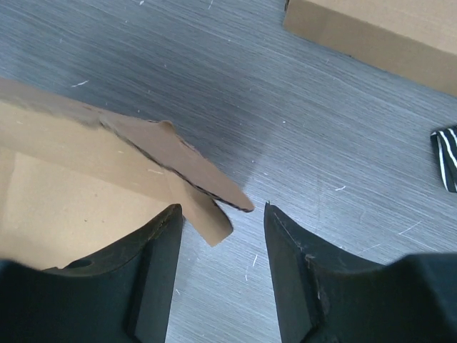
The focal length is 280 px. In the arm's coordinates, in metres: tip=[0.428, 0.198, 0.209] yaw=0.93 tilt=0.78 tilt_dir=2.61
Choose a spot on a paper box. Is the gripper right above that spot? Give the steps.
Paper box: pixel (76, 192)
Spot straight below the gripper: (240, 173)
Error right in the picture ≈ -0.218 m
Error up in the picture ≈ -0.028 m
Picture right, in the arm's axes = (cos(yaw), sin(yaw)) = (cos(0.93), sin(0.93)) = (0.598, 0.802)
Picture up, in the arm's axes = (-sin(yaw), cos(yaw)) = (-0.802, 0.598)
Move = error right · picture right + error up · picture up = -0.218 · (0.598, 0.802) + (-0.028) · (-0.802, 0.598) = (-0.108, -0.192) m
New position = tip + move = (0.428, 0.198) + (-0.108, -0.192) = (0.320, 0.006) m
Length of the move = √((-0.108)² + (-0.192)²) = 0.220 m
Lined up (within 0.02 m)? 0.220 ≥ 0.02, so no
